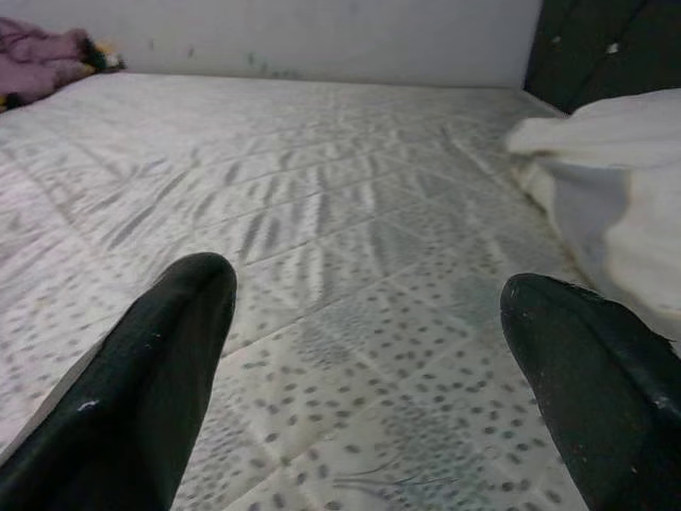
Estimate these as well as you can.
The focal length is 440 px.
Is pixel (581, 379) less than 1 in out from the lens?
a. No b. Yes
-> a. No
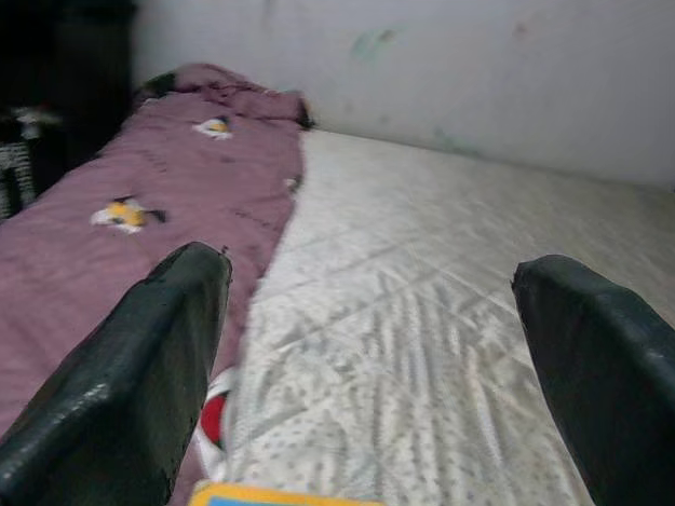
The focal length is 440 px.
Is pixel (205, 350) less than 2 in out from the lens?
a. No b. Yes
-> a. No
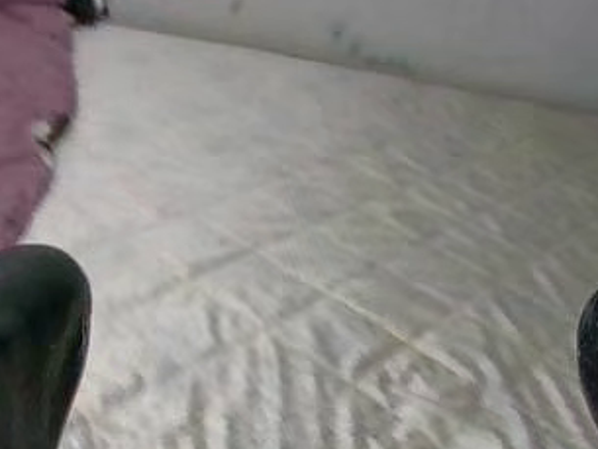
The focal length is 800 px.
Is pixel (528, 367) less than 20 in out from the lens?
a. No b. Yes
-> a. No
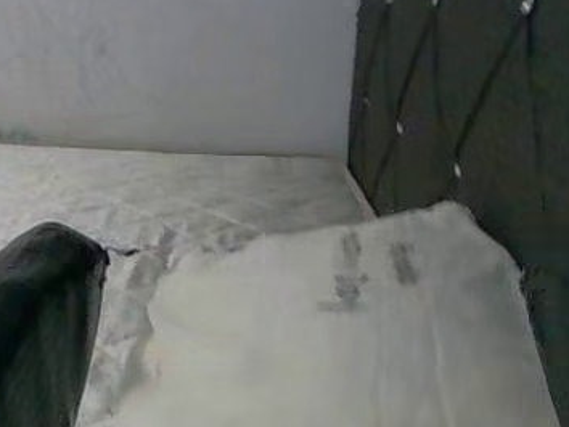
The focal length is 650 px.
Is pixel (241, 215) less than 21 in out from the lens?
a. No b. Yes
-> a. No
